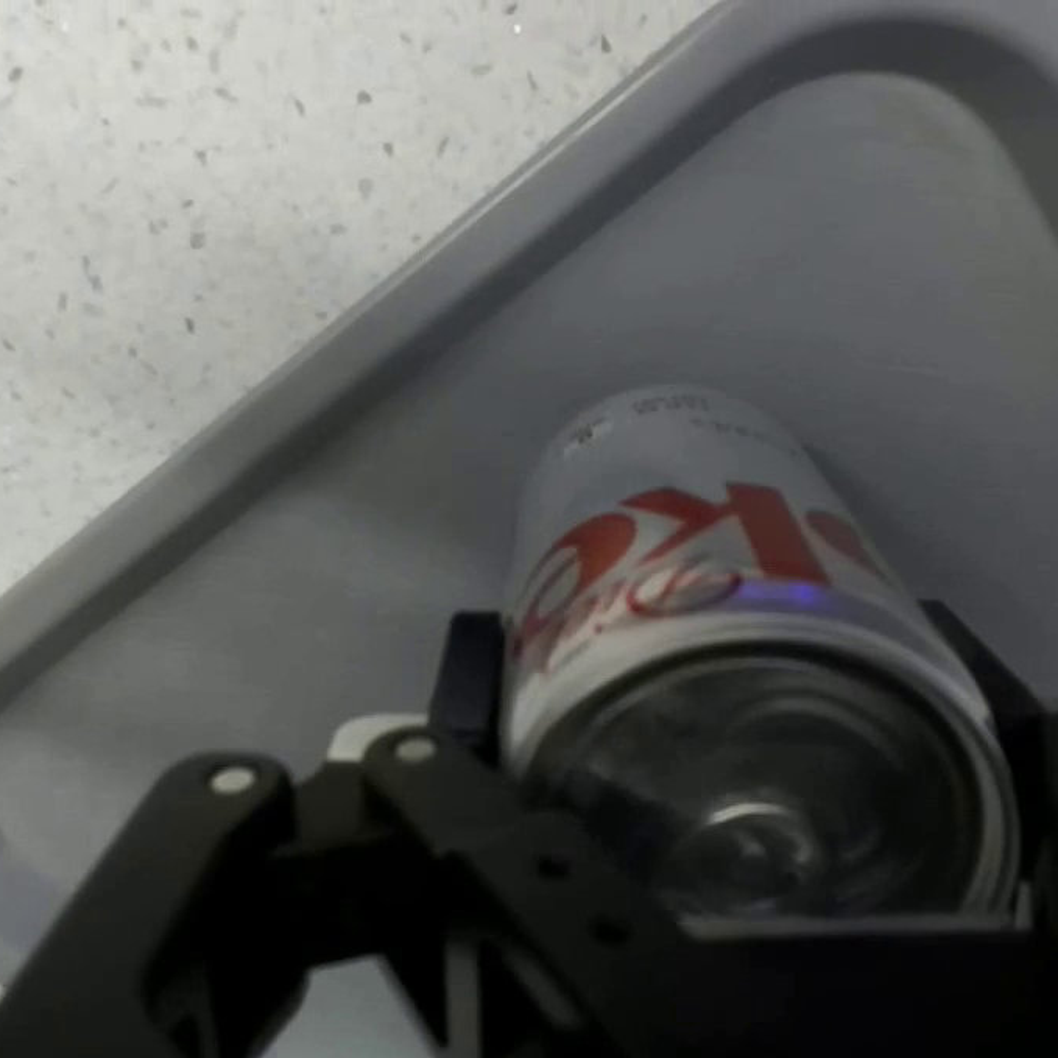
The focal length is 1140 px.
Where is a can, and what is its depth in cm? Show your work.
Position in the image: (750, 722)
Endpoints: (507, 652), (952, 652)
Size in pixels = 952 - 507 = 445 px
True size ~ 5.3 cm
Distance = focal length * true size / size in pixels = 1140 * 5.3 / 445 = 13.6 cm
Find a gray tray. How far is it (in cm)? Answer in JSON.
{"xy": [860, 223], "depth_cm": 23.1}
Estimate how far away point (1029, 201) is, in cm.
23.0
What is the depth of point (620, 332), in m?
0.239
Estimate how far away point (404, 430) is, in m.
0.246
